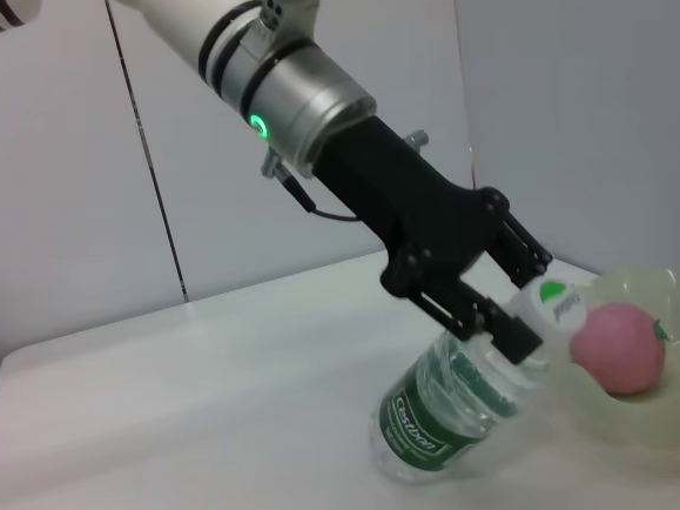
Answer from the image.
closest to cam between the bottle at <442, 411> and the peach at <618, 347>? the bottle
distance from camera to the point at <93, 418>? roughly 623 mm
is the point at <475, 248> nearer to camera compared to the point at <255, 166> yep
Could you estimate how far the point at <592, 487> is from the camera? roughly 424 mm
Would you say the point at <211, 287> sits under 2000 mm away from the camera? yep
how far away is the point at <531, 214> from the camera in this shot roughly 838 mm
